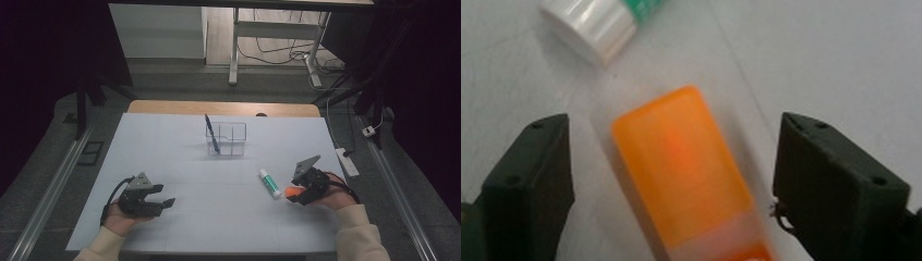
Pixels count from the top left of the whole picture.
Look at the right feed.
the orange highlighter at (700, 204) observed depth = 0.103 m.
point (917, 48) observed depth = 0.140 m.
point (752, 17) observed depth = 0.132 m.
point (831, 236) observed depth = 0.080 m.
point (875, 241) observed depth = 0.074 m.
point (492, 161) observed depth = 0.114 m.
